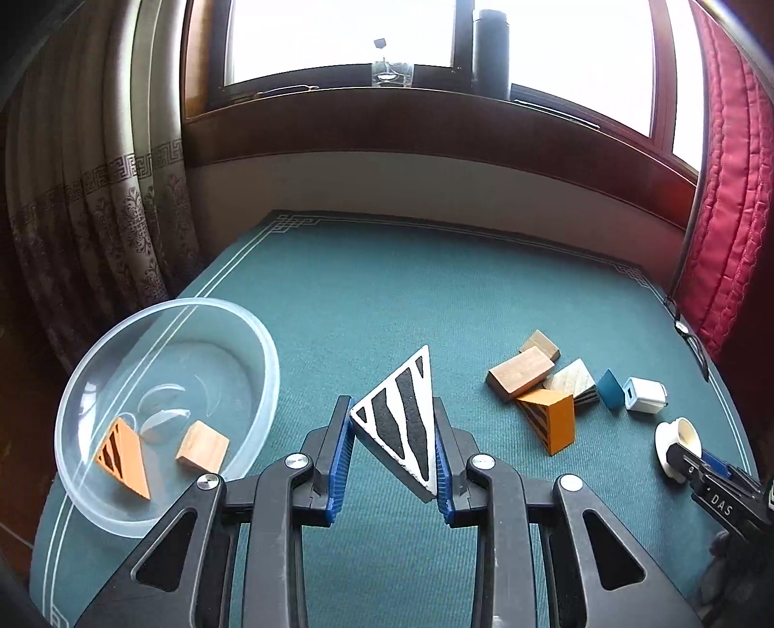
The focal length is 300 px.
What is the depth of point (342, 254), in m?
0.389
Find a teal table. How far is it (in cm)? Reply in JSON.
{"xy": [435, 299], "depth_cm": 32.3}
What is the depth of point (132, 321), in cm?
22.1
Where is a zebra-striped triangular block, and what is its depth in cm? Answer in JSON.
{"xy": [400, 426], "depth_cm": 9.1}
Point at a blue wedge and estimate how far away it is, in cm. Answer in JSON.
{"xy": [609, 388], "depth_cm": 21.0}
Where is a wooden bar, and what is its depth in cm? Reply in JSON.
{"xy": [520, 372], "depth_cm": 22.7}
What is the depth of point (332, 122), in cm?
40.0
